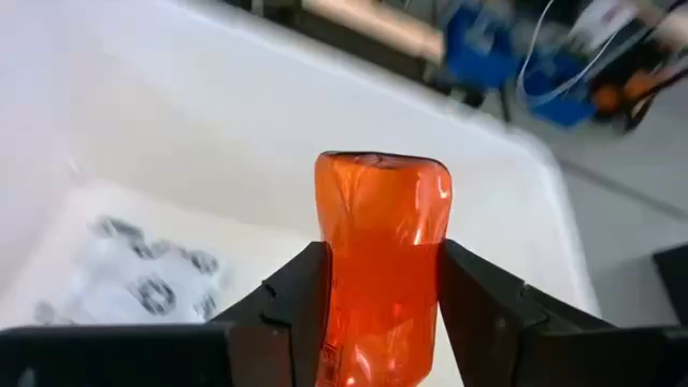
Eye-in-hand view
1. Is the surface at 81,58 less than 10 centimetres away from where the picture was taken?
No.
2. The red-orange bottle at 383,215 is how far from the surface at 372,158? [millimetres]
Around 17 millimetres.
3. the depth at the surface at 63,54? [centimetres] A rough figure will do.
Estimated at 20 centimetres.
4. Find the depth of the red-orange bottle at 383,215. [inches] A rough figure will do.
4 inches from the camera.
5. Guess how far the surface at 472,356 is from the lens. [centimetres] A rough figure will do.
Around 8 centimetres.
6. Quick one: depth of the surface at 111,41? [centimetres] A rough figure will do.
The surface at 111,41 sits about 20 centimetres away.
